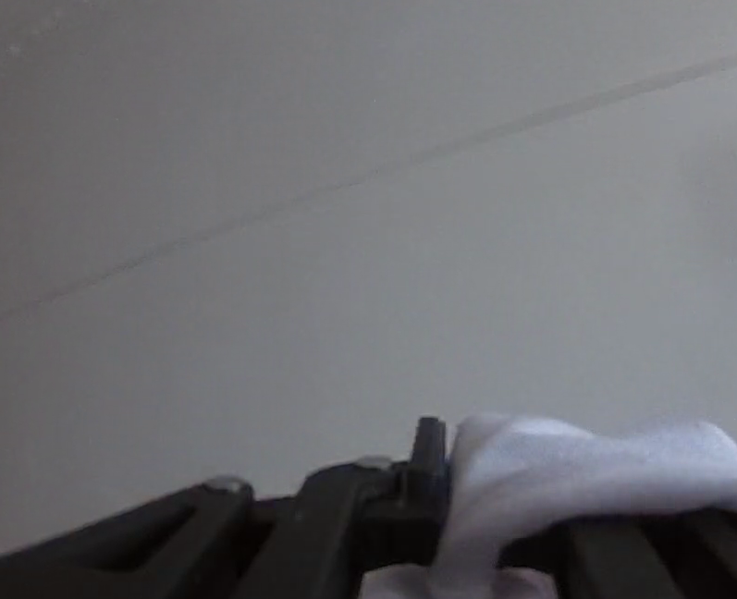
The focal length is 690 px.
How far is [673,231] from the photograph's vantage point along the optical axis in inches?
32.48

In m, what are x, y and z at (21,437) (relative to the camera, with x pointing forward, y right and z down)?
(1.427, -0.804, 0.320)

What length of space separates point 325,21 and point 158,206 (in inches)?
18.40

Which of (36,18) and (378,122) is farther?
(36,18)

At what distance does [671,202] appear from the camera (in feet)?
2.724

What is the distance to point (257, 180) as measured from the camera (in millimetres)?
1168

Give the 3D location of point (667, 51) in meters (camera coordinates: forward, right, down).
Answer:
(0.856, 0.411, -0.347)

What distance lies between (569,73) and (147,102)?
2.860 ft

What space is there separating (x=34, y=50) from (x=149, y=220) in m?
0.808

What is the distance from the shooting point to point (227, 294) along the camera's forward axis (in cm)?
116.4

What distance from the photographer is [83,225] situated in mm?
1398

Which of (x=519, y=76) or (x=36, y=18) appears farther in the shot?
(x=36, y=18)

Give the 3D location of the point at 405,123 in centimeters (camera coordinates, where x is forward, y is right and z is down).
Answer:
(104.0, 5.4, -27.0)

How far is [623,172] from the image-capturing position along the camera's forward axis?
2.845 feet

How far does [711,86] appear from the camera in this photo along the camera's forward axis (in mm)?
821

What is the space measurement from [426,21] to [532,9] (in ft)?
0.580

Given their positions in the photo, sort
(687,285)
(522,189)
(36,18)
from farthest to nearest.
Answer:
(36,18) → (522,189) → (687,285)

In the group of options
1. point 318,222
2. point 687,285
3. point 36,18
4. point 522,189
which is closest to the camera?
point 687,285

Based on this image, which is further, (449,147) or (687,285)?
(449,147)

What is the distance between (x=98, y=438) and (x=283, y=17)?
885 millimetres

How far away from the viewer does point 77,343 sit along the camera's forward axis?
1.356 m

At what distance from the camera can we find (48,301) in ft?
4.689

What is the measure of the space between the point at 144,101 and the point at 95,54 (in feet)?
0.917
